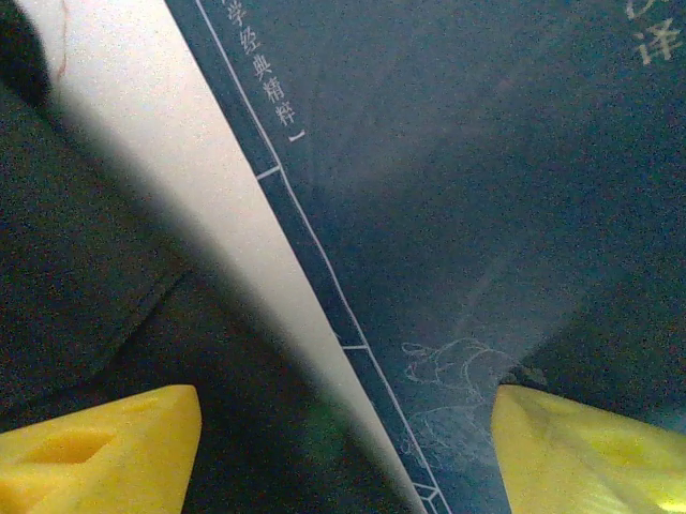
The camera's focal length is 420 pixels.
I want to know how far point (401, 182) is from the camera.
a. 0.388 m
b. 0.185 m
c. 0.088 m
c. 0.088 m
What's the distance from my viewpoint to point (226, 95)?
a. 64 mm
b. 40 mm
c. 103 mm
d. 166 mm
c. 103 mm
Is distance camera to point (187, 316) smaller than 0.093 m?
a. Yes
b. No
b. No
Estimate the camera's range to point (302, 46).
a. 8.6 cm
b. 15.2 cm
a. 8.6 cm
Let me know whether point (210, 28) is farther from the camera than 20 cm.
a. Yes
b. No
b. No
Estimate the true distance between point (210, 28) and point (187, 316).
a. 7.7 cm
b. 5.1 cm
a. 7.7 cm
